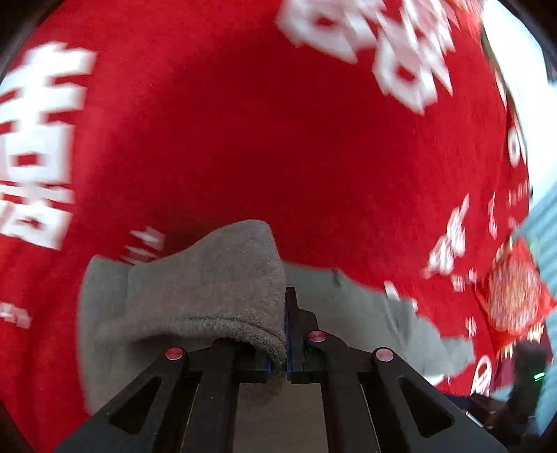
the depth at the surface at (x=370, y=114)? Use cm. Roughly 18.3 cm.
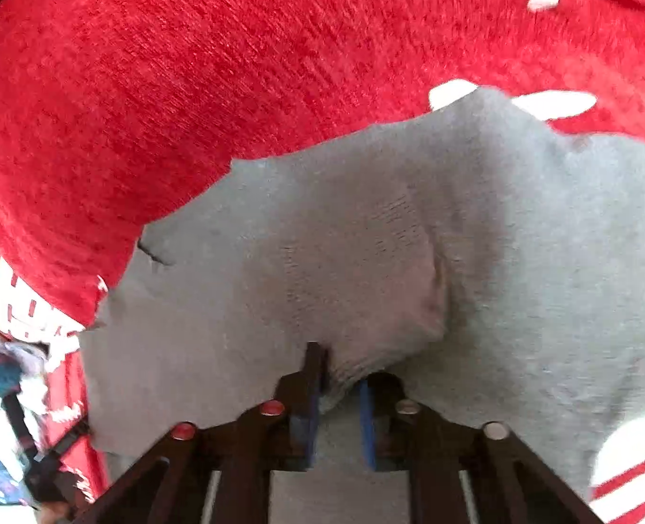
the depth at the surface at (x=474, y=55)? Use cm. Roughly 14.0 cm.
